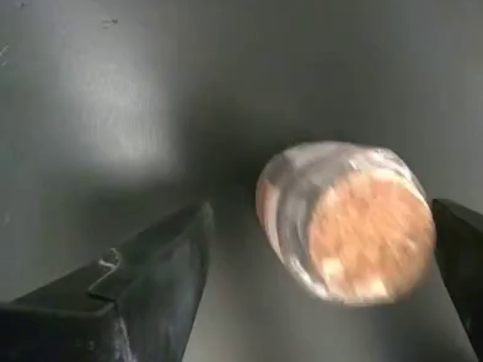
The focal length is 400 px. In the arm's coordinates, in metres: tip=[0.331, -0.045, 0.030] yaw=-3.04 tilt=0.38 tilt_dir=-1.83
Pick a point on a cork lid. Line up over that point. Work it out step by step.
Cork lid: at (373, 223)
Going straight down, the gripper lands at: (331, 220)
Error right in the picture ≈ 0.005 m
Error up in the picture ≈ 0.001 m
Picture right, in the arm's axes = (cos(yaw), sin(yaw)) = (cos(-3.04), sin(-3.04)) = (-0.995, -0.101)
Picture up, in the arm's axes = (-sin(yaw), cos(yaw)) = (0.101, -0.995)
Move = error right × picture right + error up × picture up = 0.005 × (-0.995, -0.101) + 0.001 × (0.101, -0.995) = (-0.005, -0.002) m
Target = tip + move = (0.331, -0.045) + (-0.005, -0.002) = (0.326, -0.047) m
Distance to move = √((-0.005)² + (-0.002)²) = 0.005 m
Lined up already (within 0.02 m)? 0.005 < 0.02, so yes
